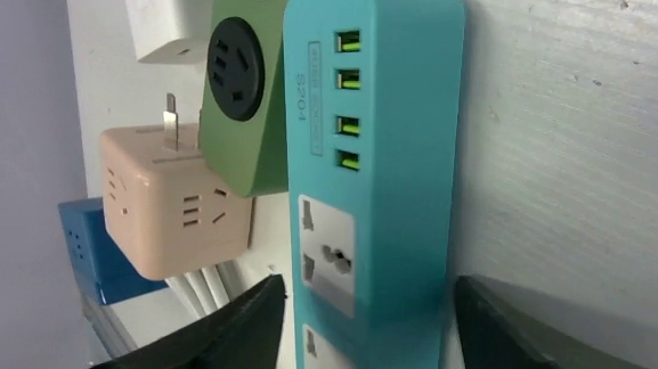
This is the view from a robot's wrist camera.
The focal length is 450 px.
Suppose the gripper grabbed at its current spot and missed the plug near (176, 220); from the camera's view, was the plug to the left or right of the miss?
Answer:
Left.
If they were exactly equal in size, which would fill less of the frame: the plug or the blue charger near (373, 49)?
Answer:
The plug.
If the plug were slid left in the camera's view with the gripper held still, would the two get closer?
Answer:
No.
A robot reported the blue charger as the less distant object compared with the plug. Was that report accurate?
Answer:
Yes.
Scanning this photo from bottom to top, which do you reach first, the plug or the blue charger?
Answer:
The plug.
